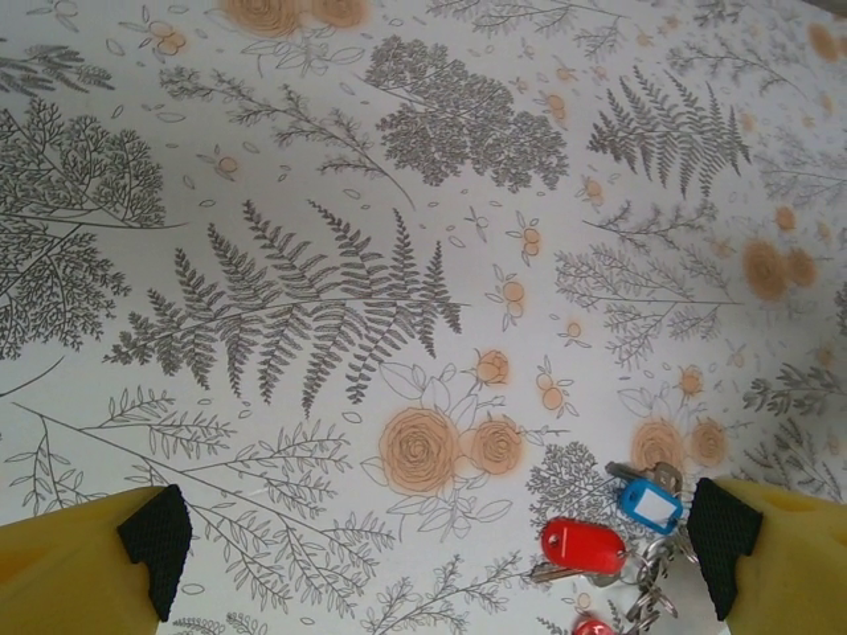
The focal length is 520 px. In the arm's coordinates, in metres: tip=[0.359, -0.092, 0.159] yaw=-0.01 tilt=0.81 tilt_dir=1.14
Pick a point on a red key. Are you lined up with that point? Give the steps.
Red key: at (589, 548)
Spot straight below the gripper: (306, 482)
Gap right in the picture ≈ 0.142 m
Gap up in the picture ≈ -0.036 m
Picture right, in the arm's axes = (cos(yaw), sin(yaw)) = (cos(-0.01), sin(-0.01)) = (1.000, -0.010)
Picture up, in the arm's axes = (-sin(yaw), cos(yaw)) = (0.010, 1.000)
Move = gap right * picture right + gap up * picture up = 0.142 * (1.000, -0.010) + (-0.036) * (0.010, 1.000) = (0.142, -0.037) m
New position = tip + move = (0.359, -0.092) + (0.142, -0.037) = (0.501, -0.129) m
Length of the move = sqrt(0.142^2 + (-0.037)^2) = 0.147 m
Lined up (within 0.02 m)? 0.147 >= 0.02, so no
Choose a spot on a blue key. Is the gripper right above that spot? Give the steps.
Blue key: at (645, 502)
Spot straight below the gripper: (306, 482)
Gap right in the picture ≈ 0.176 m
Gap up in the picture ≈ -0.014 m
Picture right, in the arm's axes = (cos(yaw), sin(yaw)) = (cos(-0.01), sin(-0.01)) = (1.000, -0.010)
Picture up, in the arm's axes = (-sin(yaw), cos(yaw)) = (0.010, 1.000)
Move = gap right * picture right + gap up * picture up = 0.176 * (1.000, -0.010) + (-0.014) * (0.010, 1.000) = (0.176, -0.016) m
New position = tip + move = (0.359, -0.092) + (0.176, -0.016) = (0.535, -0.108) m
Length of the move = sqrt(0.176^2 + (-0.016)^2) = 0.177 m
Lined up (within 0.02 m)? 0.177 >= 0.02, so no
